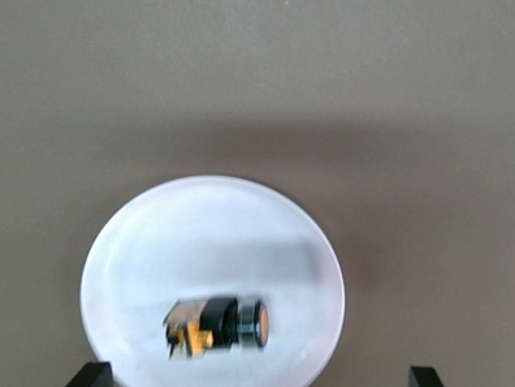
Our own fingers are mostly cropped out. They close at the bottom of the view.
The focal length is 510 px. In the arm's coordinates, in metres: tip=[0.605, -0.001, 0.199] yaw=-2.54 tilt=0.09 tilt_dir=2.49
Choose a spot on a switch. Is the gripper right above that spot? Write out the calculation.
Switch: at (219, 323)
Where the gripper would land: (271, 222)
Error right in the image: about -0.036 m
Error up in the image: about -0.061 m
Image right, in the arm's axes = (cos(yaw), sin(yaw)) = (cos(-2.54), sin(-2.54)) = (-0.824, -0.566)
Image up, in the arm's axes = (-sin(yaw), cos(yaw)) = (0.566, -0.824)
Move = error right * image right + error up * image up = -0.036 * (-0.824, -0.566) + (-0.061) * (0.566, -0.824) = (-0.005, 0.071) m
New position = tip + move = (0.605, -0.001) + (-0.005, 0.071) = (0.600, 0.070) m
Distance to move = sqrt((-0.005)^2 + 0.071^2) = 0.071 m
Lined up (within 0.02 m)? 0.071 >= 0.02, so no
